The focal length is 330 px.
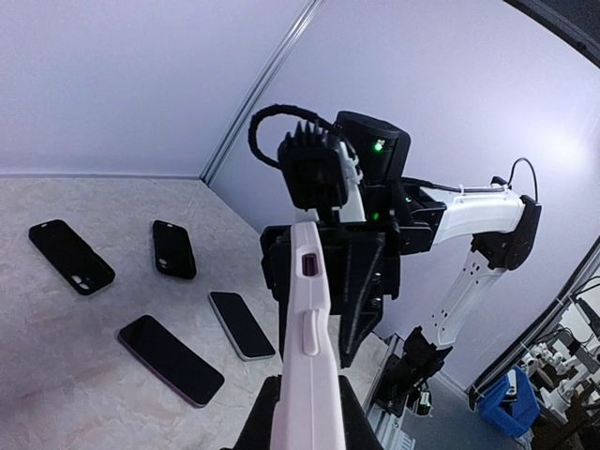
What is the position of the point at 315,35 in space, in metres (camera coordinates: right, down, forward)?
(0.042, -0.554, 0.857)

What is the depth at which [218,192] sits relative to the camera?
1.042 metres

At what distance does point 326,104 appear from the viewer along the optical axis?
0.864 meters

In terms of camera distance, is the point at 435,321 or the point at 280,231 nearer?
the point at 280,231

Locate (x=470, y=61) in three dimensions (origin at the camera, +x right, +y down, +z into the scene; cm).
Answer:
(42.9, -41.6, 69.4)

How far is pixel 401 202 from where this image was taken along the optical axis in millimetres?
289

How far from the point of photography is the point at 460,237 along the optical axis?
2.487 feet

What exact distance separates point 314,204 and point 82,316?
353 mm

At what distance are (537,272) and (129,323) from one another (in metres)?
0.867

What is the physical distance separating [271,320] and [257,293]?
0.068m

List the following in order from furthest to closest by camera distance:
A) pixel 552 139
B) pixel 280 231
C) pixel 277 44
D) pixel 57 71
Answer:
pixel 277 44, pixel 552 139, pixel 57 71, pixel 280 231

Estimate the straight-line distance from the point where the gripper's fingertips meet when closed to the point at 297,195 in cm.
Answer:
12.6

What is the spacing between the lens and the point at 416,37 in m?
0.742

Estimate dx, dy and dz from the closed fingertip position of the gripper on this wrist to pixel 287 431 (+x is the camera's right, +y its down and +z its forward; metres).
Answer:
(-0.004, -0.009, -0.036)

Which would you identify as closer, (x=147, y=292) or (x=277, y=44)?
(x=147, y=292)

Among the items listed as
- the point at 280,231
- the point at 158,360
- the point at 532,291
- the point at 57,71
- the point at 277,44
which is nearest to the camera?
the point at 280,231

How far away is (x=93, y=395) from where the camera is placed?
0.923 ft

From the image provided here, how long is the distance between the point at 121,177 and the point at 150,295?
391mm

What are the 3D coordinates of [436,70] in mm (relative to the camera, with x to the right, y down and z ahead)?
(345, -394, 734)

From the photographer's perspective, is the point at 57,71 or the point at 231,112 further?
the point at 231,112

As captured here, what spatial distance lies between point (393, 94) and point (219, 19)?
0.470 m

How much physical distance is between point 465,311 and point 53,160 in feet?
2.809

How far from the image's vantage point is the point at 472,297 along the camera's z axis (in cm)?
51.6

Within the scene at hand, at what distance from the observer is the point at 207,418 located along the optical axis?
1.145 ft

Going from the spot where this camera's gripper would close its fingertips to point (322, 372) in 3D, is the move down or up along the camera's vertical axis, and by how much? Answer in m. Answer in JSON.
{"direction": "up", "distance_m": 0.018}

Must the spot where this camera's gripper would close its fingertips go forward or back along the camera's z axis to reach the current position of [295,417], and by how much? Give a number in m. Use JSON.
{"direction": "back", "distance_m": 0.035}

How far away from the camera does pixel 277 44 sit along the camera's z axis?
872 mm
